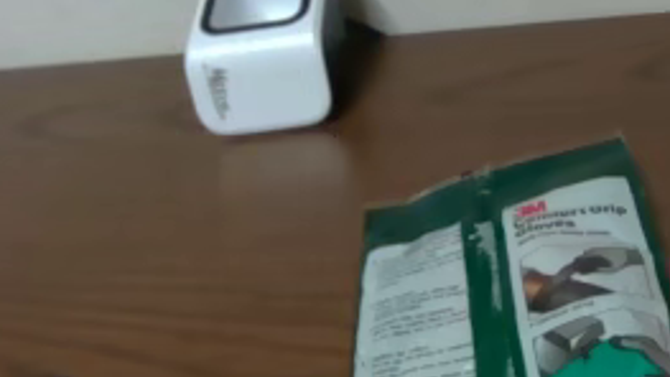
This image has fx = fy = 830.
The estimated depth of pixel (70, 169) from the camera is 57.2cm.
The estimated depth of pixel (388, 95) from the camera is 55.0cm.
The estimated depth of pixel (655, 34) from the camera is 53.0cm.
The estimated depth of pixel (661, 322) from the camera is 28.4cm.
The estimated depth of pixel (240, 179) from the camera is 50.6cm.
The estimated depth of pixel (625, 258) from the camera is 31.3cm.
